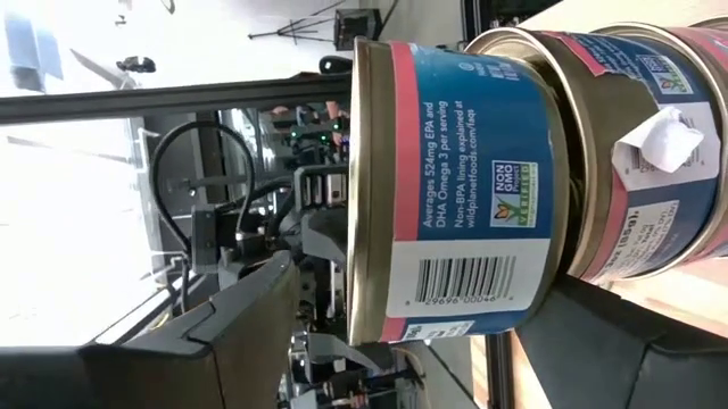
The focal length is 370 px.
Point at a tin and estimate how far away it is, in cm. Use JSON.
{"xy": [458, 166], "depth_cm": 7.3}
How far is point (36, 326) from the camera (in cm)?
310.5
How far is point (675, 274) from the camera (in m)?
0.380
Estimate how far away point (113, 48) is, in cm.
318.5
